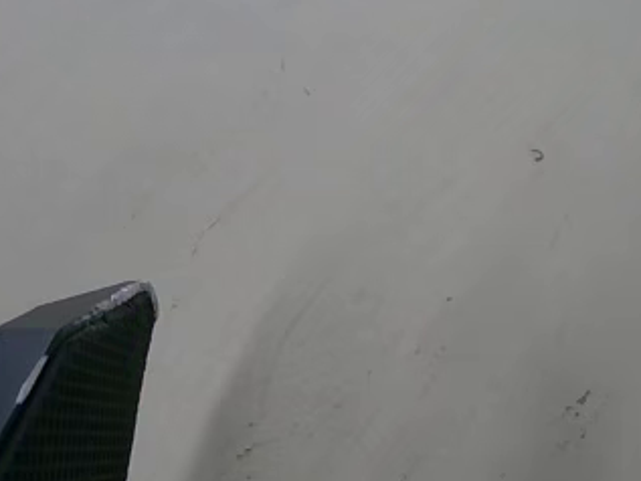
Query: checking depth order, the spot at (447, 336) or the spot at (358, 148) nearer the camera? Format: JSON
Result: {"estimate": "spot at (447, 336)"}
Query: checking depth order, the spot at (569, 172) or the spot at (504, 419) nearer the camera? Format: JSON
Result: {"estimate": "spot at (504, 419)"}
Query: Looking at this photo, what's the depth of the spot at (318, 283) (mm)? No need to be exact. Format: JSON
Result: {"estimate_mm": 134}
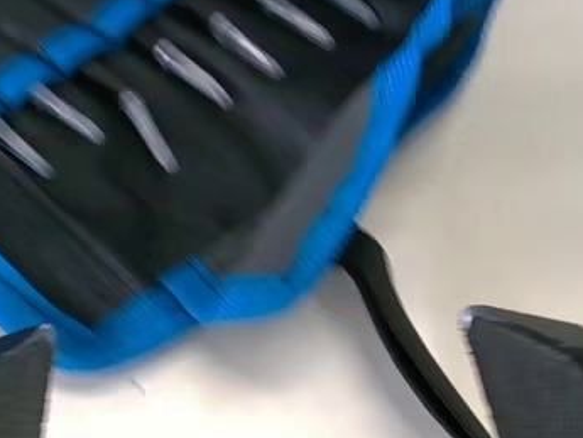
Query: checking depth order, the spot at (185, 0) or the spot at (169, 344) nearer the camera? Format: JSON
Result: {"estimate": "spot at (169, 344)"}
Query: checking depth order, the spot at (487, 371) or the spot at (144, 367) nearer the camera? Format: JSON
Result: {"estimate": "spot at (487, 371)"}
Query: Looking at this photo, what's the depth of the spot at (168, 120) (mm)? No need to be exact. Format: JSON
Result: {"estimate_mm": 180}
